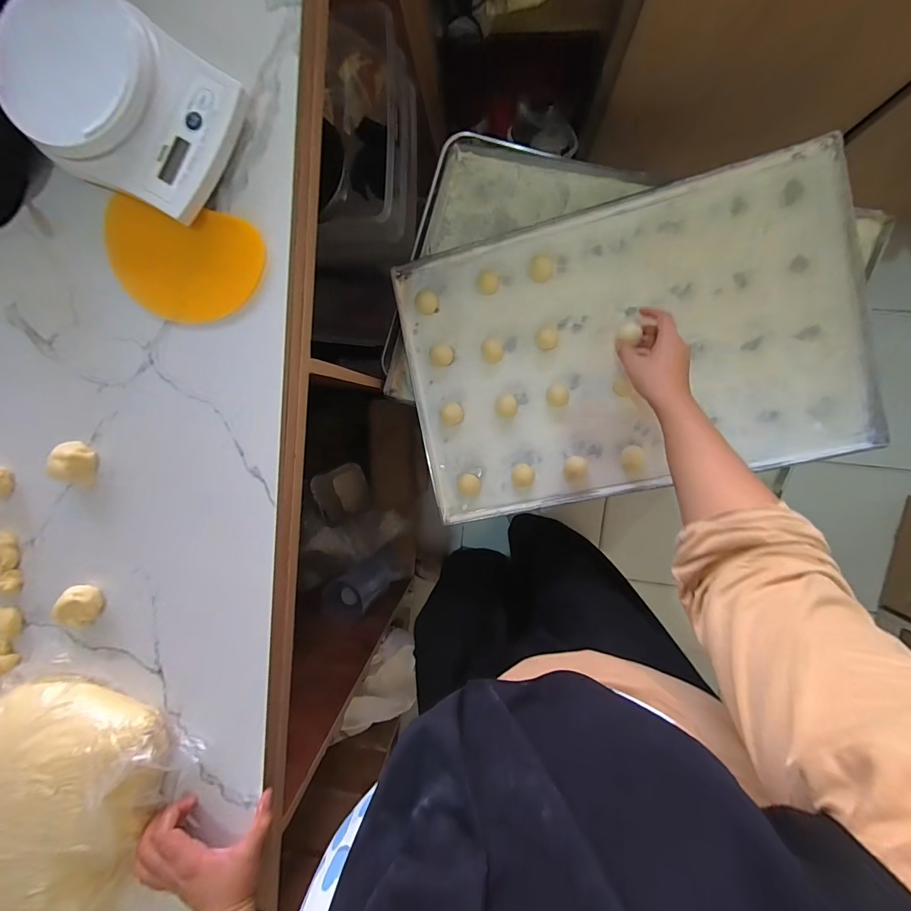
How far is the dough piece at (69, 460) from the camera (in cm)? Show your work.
Opposite edges: (46, 463), (99, 463)
Actual span ≈ 5.1 cm
Span in the image = 99 − 46 = 53 px
Focal length ≈ 400 px
Depth = focal length × actual span ÷ span in the image = 400 × 5.1 ÷ 53 = 38.5 cm
